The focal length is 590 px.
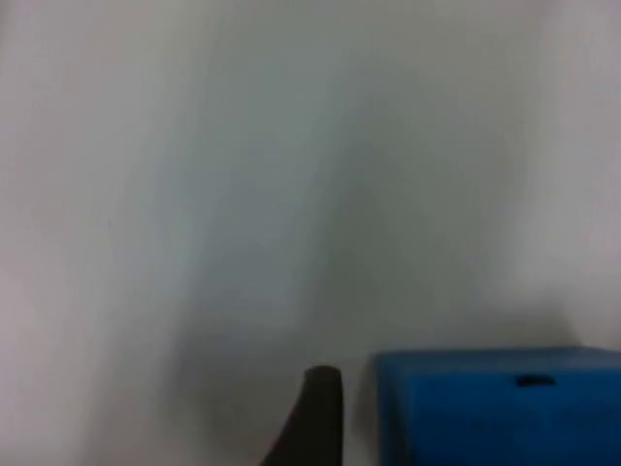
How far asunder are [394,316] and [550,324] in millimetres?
41

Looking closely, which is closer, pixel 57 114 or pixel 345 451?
pixel 345 451

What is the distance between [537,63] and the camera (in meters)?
0.155

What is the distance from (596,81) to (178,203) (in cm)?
11.7

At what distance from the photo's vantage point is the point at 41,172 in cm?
16.5

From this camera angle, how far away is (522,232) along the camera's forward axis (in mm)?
162

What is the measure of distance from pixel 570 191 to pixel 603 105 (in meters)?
0.025

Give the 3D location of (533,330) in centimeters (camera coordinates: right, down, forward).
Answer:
(5.9, 2.1, 15.6)

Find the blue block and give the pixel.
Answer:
(500,409)

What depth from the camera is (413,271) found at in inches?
6.28

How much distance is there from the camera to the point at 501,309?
0.516 feet

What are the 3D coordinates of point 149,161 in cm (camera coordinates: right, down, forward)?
(-4.5, -2.5, 16.6)

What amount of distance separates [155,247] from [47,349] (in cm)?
3.8

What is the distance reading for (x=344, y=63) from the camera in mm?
161

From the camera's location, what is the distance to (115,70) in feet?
0.563

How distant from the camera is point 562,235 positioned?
0.162 meters
